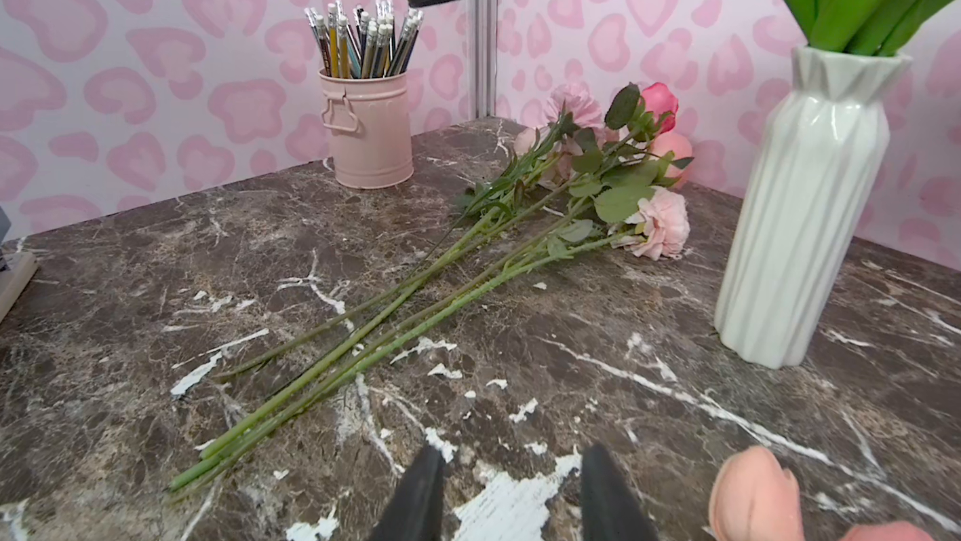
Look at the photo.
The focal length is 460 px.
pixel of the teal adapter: Teal adapter not found
